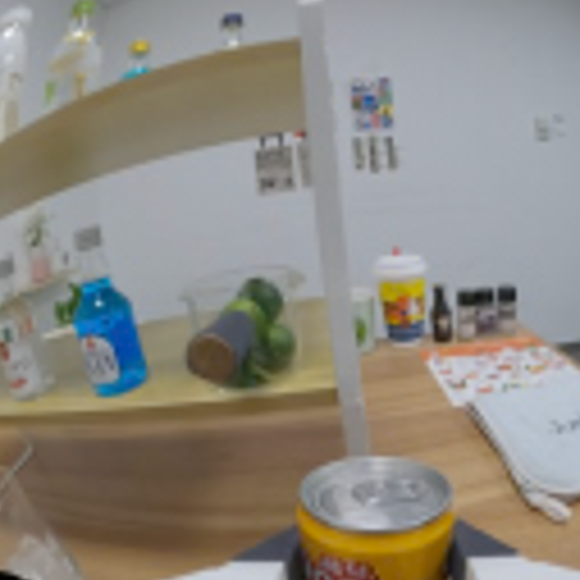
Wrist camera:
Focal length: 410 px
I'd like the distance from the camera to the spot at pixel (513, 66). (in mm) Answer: 1710
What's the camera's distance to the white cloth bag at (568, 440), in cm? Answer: 28.5
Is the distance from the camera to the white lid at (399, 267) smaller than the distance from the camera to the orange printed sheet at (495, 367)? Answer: no
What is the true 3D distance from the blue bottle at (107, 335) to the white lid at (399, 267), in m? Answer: 0.490
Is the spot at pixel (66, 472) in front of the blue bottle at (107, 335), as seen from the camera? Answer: no
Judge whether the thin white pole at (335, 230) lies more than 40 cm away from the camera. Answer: no
